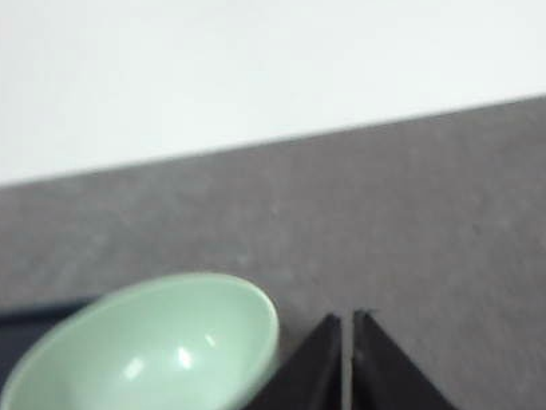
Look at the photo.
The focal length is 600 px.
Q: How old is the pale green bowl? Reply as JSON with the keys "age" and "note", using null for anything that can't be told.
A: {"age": null, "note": "The bowl's age can't be told from the photo."}
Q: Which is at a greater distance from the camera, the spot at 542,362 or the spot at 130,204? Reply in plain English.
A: The spot at 130,204, it's more distant.
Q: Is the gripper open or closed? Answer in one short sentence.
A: The gripper looks closed or nearly closed, with only a narrow gap between its fingers.
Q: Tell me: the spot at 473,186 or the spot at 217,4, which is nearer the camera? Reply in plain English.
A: The spot at 473,186, it seems.
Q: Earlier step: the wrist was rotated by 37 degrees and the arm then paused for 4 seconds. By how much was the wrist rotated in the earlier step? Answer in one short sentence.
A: The wrist was rotated by 37 degrees.
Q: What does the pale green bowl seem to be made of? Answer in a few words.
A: Glossy plastic or ceramic
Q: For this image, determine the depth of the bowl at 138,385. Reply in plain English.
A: Roughly 38.1 cm from the viewpoint.
